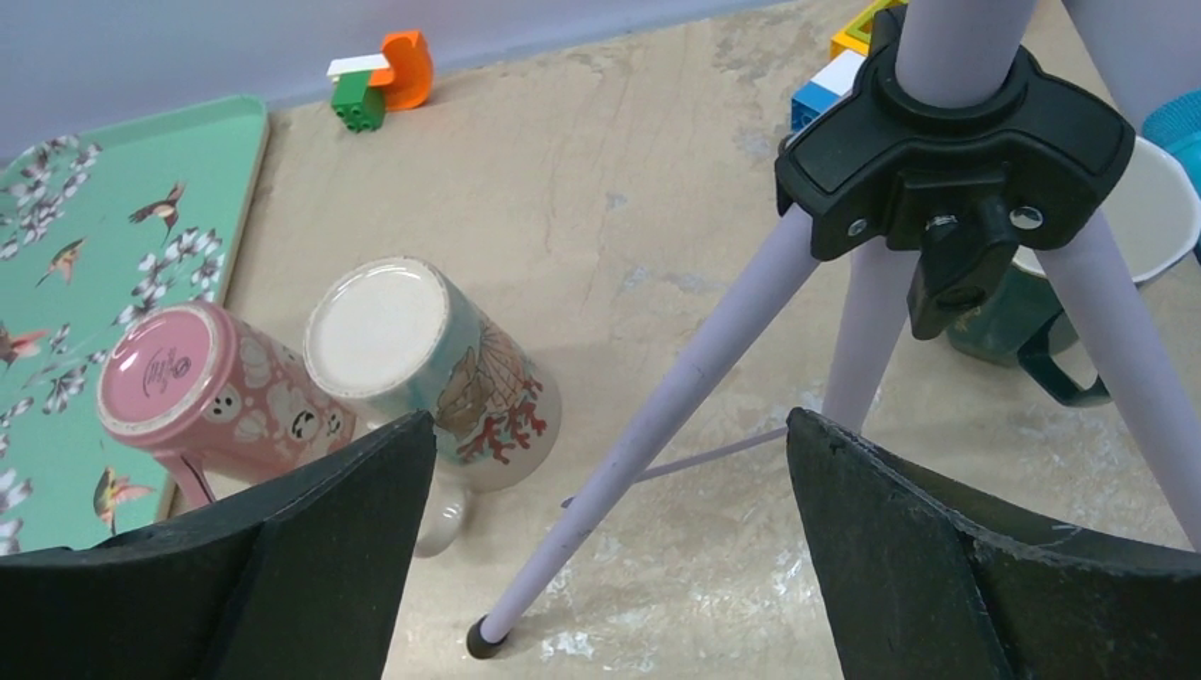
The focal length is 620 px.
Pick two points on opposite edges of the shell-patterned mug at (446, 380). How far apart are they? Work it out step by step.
Real span: about 8.5 cm
Edges: (371, 425), (514, 342)
Apparent span = sqrt((514 - 371)^2 + (425 - 342)^2) = 165 px
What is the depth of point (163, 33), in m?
0.56
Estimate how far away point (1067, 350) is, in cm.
33.6
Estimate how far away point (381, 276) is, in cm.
29.1
